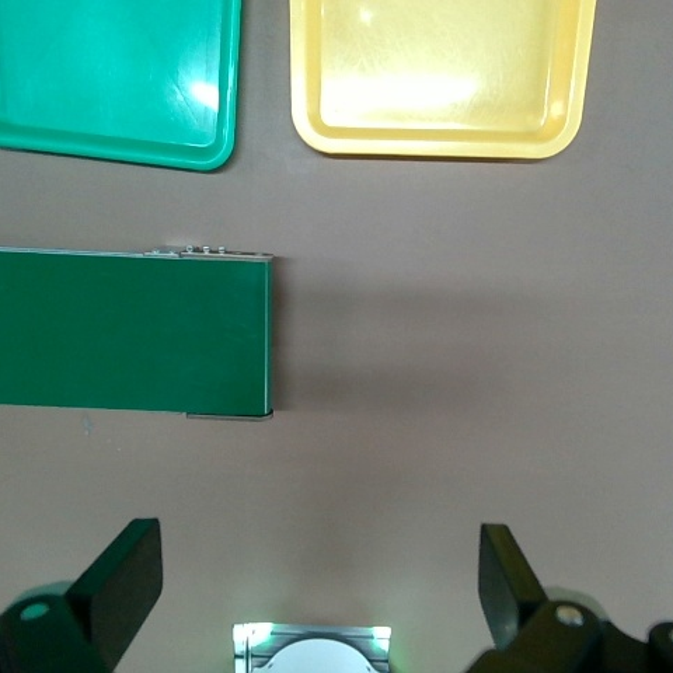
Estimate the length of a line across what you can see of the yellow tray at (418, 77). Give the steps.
Physical size ≈ 26.3 cm
Edge pixels: (292, 79), (585, 79)
Apparent size = 585 - 292 = 293 px
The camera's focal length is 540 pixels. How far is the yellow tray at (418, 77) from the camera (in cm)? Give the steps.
Distance = focal length * physical size / apparent size = 540 * 26.3 / 293 = 48.5 cm
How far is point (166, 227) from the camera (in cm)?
54.4
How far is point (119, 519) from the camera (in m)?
0.638
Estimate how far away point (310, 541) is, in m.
0.648
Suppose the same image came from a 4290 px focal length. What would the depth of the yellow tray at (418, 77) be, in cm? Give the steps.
Distance = focal length * physical size / apparent size = 4290 * 26.3 / 293 = 385.1 cm
